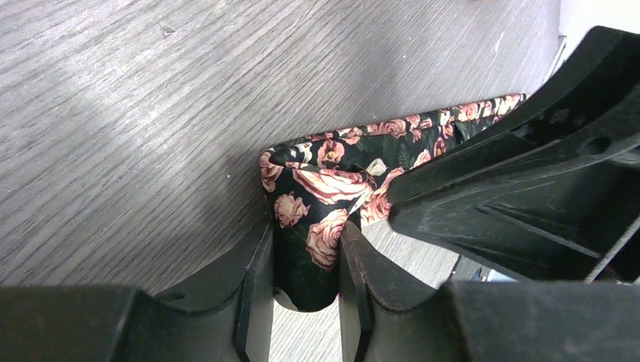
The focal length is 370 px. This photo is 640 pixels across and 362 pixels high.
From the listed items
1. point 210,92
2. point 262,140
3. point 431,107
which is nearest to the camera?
point 210,92

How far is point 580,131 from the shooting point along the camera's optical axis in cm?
14.1

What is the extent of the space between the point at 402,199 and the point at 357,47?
7.7 cm

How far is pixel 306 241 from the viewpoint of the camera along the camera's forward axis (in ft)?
0.408

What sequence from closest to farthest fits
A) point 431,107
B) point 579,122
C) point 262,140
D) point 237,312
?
point 237,312 < point 262,140 < point 579,122 < point 431,107

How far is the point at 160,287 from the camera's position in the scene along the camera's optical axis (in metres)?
0.121

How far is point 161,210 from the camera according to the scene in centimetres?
11.7

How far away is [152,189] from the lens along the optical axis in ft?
0.372

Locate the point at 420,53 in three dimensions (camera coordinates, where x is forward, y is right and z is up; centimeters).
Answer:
(23.4, 6.2, 7.9)

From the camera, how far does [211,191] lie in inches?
5.13

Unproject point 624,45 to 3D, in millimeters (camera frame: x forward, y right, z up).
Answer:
(154, 124, 55)

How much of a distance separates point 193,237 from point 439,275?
0.877ft

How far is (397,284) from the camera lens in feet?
0.258

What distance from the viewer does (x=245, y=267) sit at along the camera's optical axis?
9.0cm

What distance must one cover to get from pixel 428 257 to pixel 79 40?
28.4cm

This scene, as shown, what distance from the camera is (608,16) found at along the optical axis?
55.4 cm

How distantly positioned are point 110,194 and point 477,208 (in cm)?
13.5

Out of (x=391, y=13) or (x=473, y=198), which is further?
(x=391, y=13)

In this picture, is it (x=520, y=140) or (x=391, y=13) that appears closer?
(x=520, y=140)

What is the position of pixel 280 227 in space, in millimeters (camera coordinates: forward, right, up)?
(127, -14, -16)

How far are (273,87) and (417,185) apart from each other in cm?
8.2

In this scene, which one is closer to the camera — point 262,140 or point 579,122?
point 262,140

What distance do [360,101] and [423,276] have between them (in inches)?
7.03
